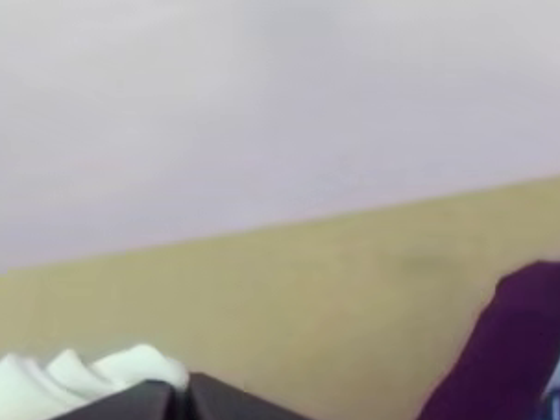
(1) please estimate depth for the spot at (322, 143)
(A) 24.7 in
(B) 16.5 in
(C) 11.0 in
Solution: B
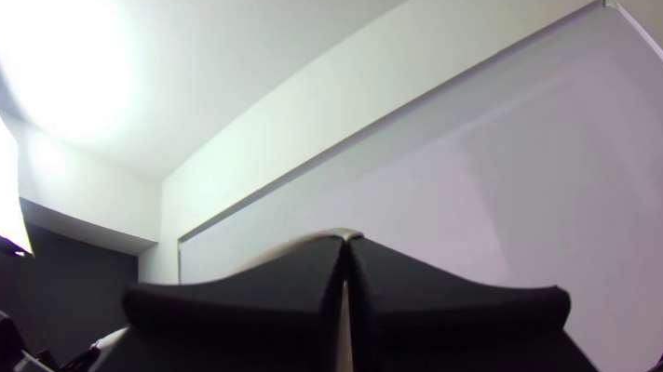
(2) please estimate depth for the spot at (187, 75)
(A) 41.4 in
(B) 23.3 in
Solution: A
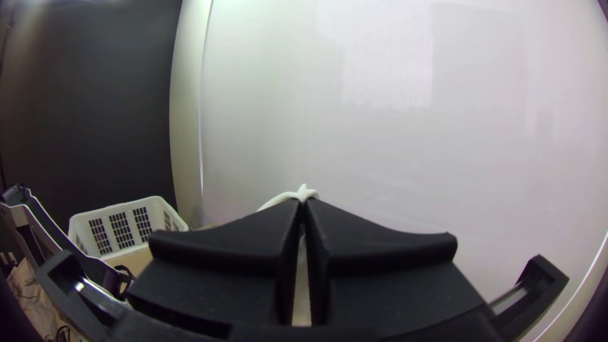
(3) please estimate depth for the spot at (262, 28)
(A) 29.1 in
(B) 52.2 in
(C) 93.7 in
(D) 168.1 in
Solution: A
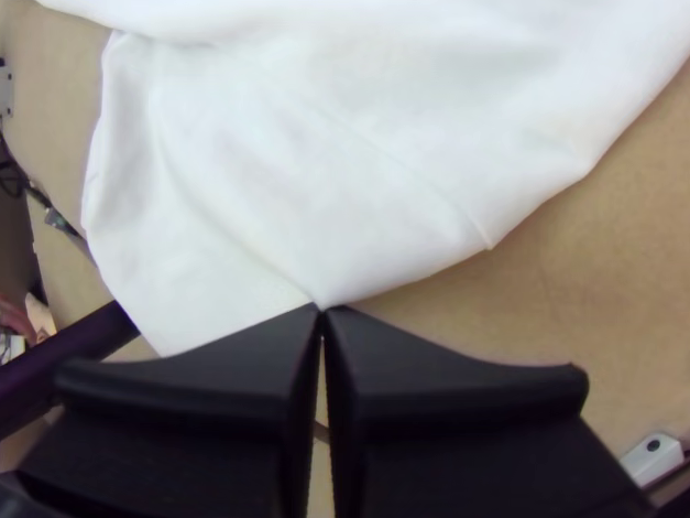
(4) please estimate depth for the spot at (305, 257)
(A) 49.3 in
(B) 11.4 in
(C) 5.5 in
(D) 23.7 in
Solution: C
